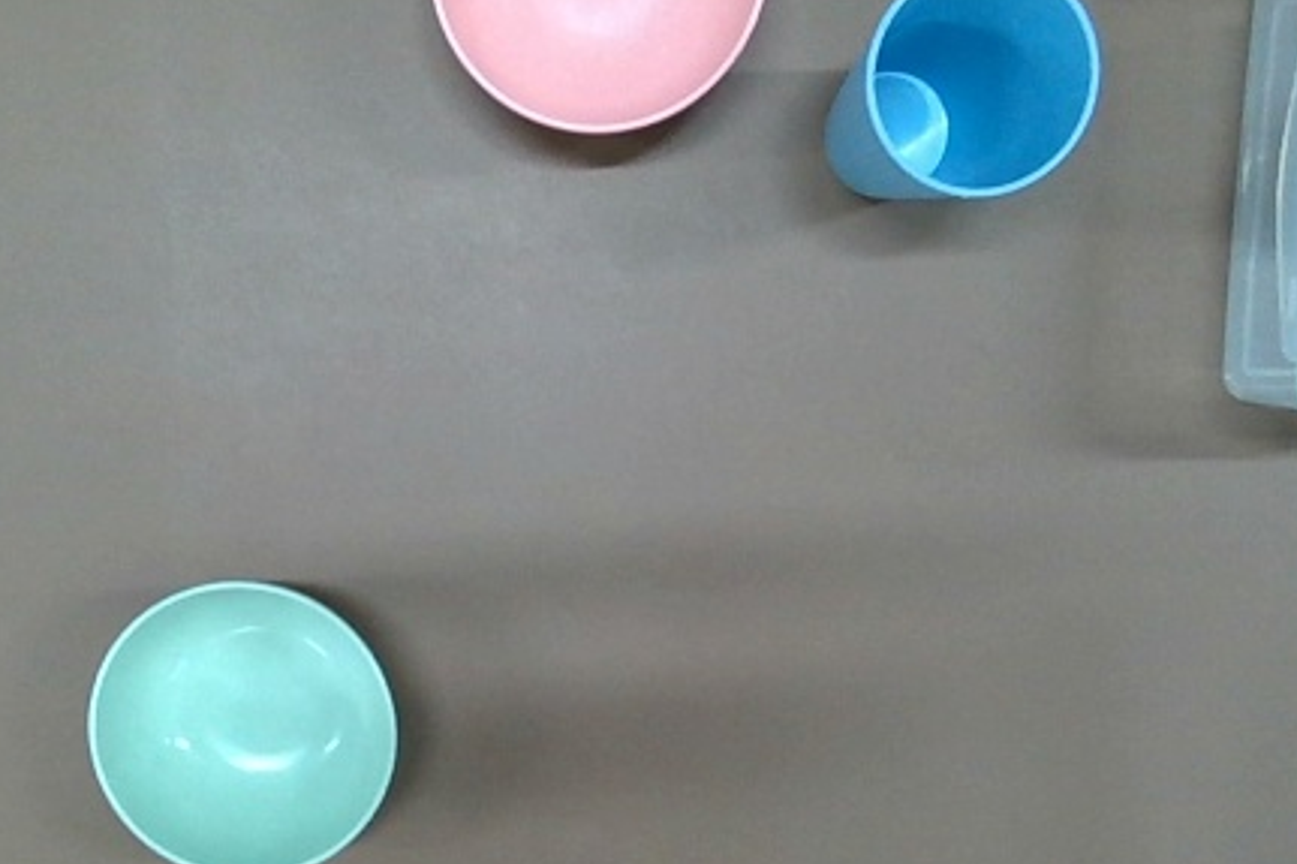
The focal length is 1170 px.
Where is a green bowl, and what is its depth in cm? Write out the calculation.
Pixel: (239, 708)
Opposite edges: (91, 731), (395, 731)
Span in the image = 395 - 91 = 304 px
Actual span ≈ 13.5 cm
Depth = focal length × actual span / span in the image = 1170 × 13.5 / 304 = 52.0 cm
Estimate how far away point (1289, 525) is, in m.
0.54
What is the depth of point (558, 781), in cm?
56.1
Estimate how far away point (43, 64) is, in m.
0.52
